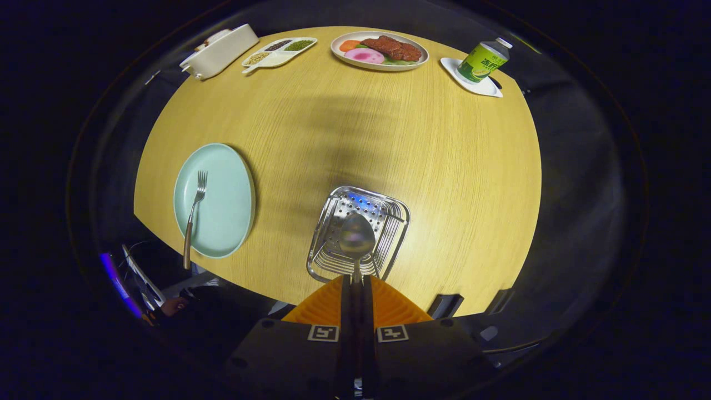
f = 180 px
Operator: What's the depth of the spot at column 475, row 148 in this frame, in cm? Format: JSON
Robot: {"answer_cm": 24.9}
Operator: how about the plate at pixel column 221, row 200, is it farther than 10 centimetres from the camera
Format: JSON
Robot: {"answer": true}
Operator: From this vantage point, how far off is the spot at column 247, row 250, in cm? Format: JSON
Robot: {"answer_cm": 25.4}
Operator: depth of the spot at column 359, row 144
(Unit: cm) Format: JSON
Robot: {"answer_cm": 24.9}
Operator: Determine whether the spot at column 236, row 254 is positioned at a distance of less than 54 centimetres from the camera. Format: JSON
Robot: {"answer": true}
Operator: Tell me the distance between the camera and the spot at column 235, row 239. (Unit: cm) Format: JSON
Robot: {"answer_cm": 24.3}
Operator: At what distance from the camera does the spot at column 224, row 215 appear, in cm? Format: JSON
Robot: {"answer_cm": 24.5}
